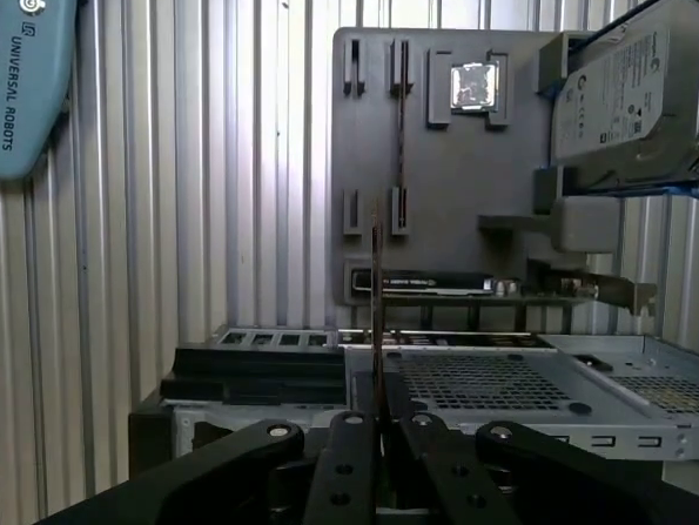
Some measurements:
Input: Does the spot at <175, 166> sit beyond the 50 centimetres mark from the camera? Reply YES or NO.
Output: NO
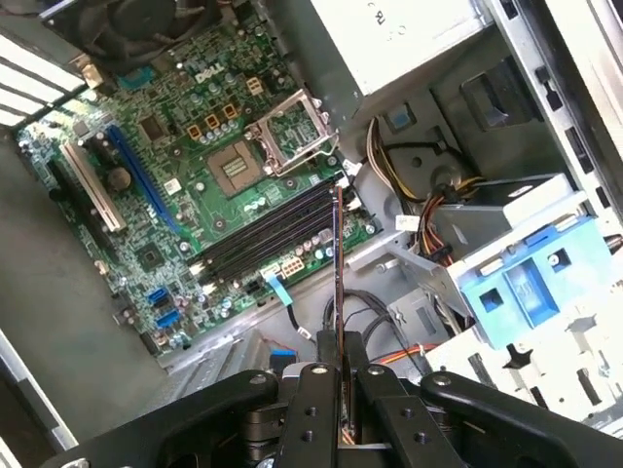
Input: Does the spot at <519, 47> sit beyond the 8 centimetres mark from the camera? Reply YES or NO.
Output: YES
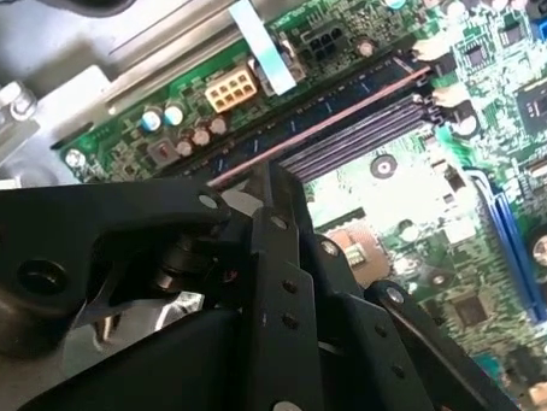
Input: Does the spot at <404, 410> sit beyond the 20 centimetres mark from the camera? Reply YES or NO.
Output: NO
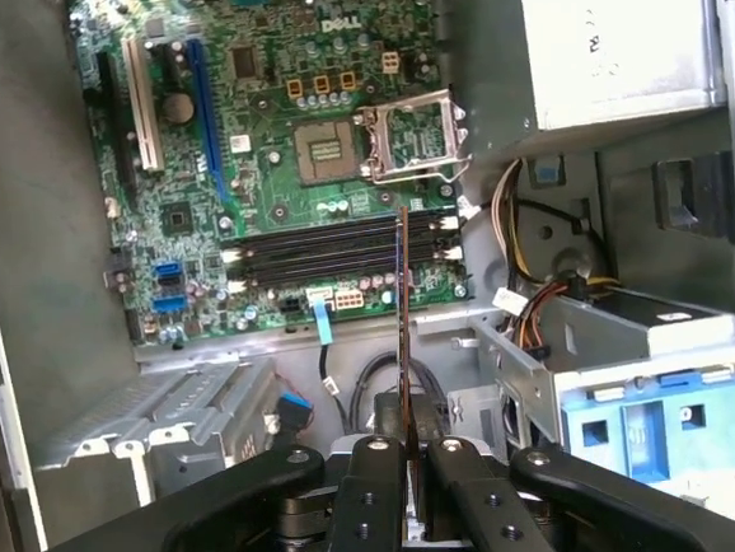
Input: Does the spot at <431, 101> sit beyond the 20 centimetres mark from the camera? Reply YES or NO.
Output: YES
